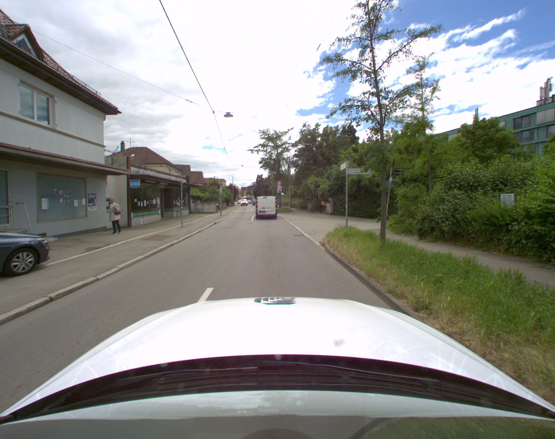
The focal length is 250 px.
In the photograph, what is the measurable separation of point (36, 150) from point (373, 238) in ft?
41.5

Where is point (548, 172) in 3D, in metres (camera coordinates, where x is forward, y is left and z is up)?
(5.66, -5.98, 1.03)

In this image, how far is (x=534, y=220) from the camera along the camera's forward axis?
5937mm

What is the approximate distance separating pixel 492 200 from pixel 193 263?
28.8 feet

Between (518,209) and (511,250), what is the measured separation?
1.13 m

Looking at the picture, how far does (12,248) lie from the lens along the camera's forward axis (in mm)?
5431

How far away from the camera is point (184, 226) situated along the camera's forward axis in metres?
16.7

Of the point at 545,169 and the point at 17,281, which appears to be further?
the point at 545,169

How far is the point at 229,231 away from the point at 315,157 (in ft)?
80.5

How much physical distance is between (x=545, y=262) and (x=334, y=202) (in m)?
23.0

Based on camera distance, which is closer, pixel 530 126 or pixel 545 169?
pixel 545 169

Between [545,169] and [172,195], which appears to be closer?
[545,169]

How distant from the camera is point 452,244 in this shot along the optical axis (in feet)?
28.6

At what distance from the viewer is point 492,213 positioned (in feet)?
23.4

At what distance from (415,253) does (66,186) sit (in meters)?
13.5

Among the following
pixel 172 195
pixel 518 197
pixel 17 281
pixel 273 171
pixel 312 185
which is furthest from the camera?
pixel 273 171

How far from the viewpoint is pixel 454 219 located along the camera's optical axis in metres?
8.51

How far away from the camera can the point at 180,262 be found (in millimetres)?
7112

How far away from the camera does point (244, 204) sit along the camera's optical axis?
7085 cm

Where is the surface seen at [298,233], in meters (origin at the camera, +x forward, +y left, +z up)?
(12.12, -0.99, -0.65)

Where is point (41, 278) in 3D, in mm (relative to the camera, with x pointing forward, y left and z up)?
(5633, 5323, -1295)

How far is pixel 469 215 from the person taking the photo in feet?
26.1

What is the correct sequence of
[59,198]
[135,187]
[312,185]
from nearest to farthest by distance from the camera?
1. [59,198]
2. [135,187]
3. [312,185]
